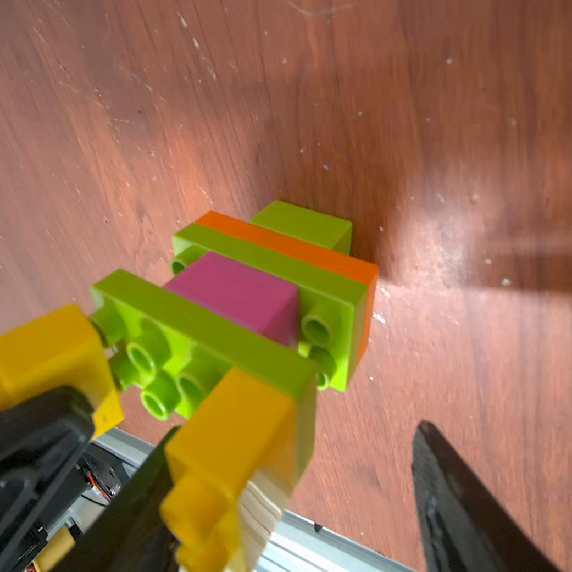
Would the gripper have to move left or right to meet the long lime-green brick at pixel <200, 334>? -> Left
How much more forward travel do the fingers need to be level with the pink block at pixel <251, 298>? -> 0.6 inches
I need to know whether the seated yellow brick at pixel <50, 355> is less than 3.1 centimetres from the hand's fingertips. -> No
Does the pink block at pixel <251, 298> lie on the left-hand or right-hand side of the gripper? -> Left
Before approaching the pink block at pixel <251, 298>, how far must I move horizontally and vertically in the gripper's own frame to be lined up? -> Left 0.6 inches, up 1.2 inches
